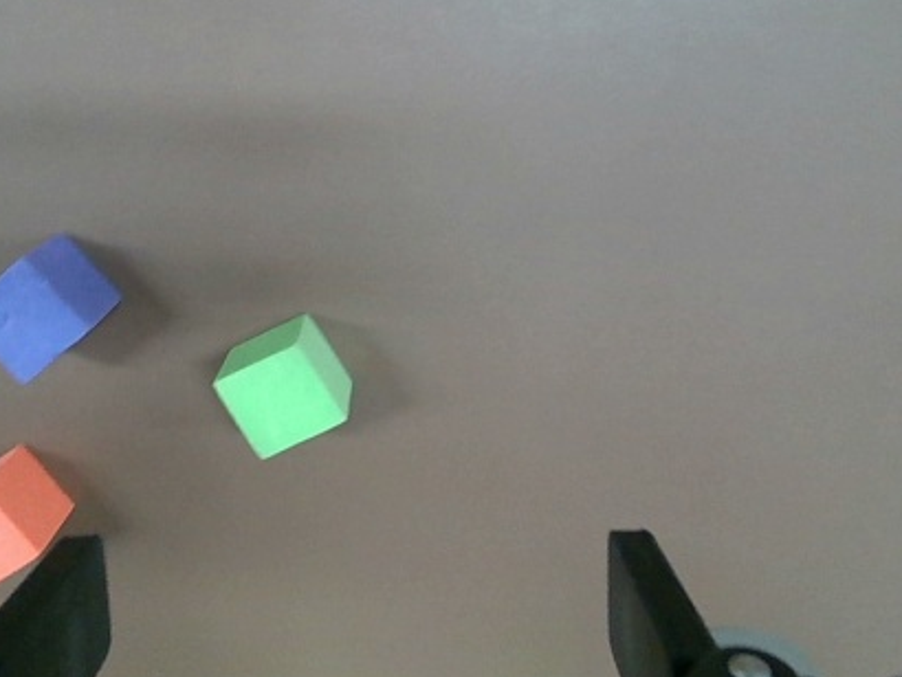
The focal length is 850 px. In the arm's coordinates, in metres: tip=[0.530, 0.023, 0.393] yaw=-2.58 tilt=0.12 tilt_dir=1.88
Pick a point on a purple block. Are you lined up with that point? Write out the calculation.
Purple block: at (51, 295)
Going straight down, the gripper lands at: (411, 185)
Offset right in the image ≈ -0.213 m
Offset up in the image ≈ -0.054 m
Image right, in the arm's axes = (cos(yaw), sin(yaw)) = (cos(-2.58), sin(-2.58)) = (-0.846, -0.533)
Image up, in the arm's axes = (-sin(yaw), cos(yaw)) = (0.533, -0.846)
Move = offset right * image right + offset up * image up = -0.213 * (-0.846, -0.533) + (-0.054) * (0.533, -0.846) = (0.151, 0.159) m
New position = tip + move = (0.530, 0.023) + (0.151, 0.159) = (0.681, 0.182) m
Distance to move = sqrt(0.151^2 + 0.159^2) = 0.219 m
Lined up (within 0.02 m)? 0.219 >= 0.02, so no
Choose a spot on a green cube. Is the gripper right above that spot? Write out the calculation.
Green cube: at (282, 383)
Going straight down, the gripper lands at: (411, 185)
Offset right in the image ≈ -0.079 m
Offset up in the image ≈ -0.110 m
Image right, in the arm's axes = (cos(yaw), sin(yaw)) = (cos(-2.58), sin(-2.58)) = (-0.846, -0.533)
Image up, in the arm's axes = (-sin(yaw), cos(yaw)) = (0.533, -0.846)
Move = offset right * image right + offset up * image up = -0.079 * (-0.846, -0.533) + (-0.110) * (0.533, -0.846) = (0.008, 0.135) m
New position = tip + move = (0.530, 0.023) + (0.008, 0.135) = (0.538, 0.158) m
Distance to move = sqrt(0.008^2 + 0.135^2) = 0.135 m
Lined up (within 0.02 m)? 0.135 >= 0.02, so no
